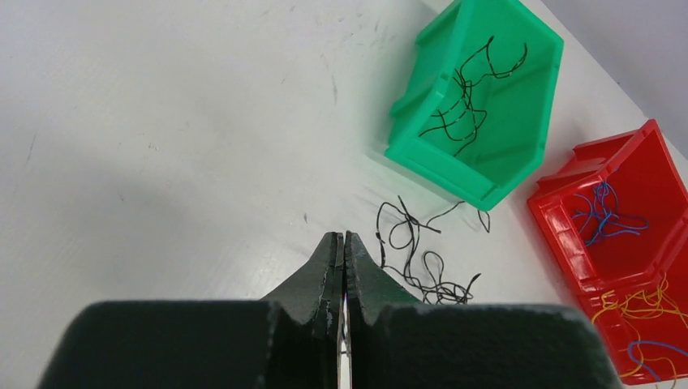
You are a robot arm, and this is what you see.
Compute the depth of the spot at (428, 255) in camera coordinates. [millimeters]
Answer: Approximately 336 millimeters.
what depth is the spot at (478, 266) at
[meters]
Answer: Approximately 0.36 meters.
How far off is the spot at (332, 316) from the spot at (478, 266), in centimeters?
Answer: Approximately 32 centimeters.
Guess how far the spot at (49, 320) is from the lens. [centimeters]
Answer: Approximately 21 centimeters.
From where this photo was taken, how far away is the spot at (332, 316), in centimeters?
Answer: Approximately 7 centimeters.
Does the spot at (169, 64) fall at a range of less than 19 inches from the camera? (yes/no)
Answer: Yes.
